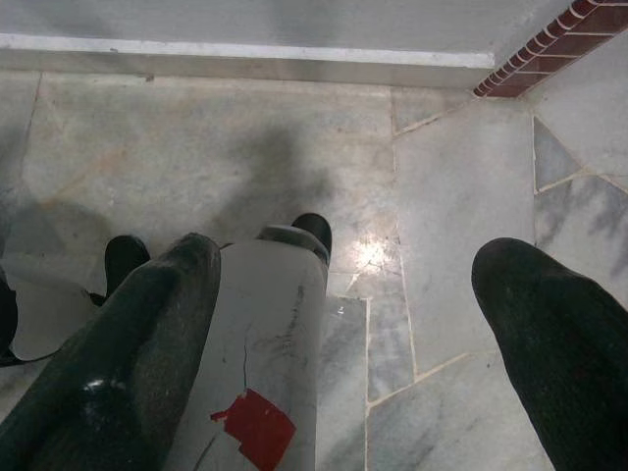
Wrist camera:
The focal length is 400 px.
> Distance from camera to the surface at (590,40) minus distance to the surface at (178,418): what is it? Measure in cm. Round it.
Approx. 37 centimetres
> Distance from camera to the surface at (444,186) minus distance to the surface at (183,362): what is it? Measure in cm. Round it.
Approx. 54 centimetres
> Distance from camera to the surface at (456,264) minus distance to the surface at (583,27): what is it? Measure in cm. Round it.
Approx. 21 centimetres
> Estimate the camera's range to the surface at (436,341). Measure in cm. Round it.
Approx. 63 centimetres
> What is the true 3D distance from the surface at (444,186) to the surface at (436,341)? Measure in cm. Round it.
Approx. 24 centimetres
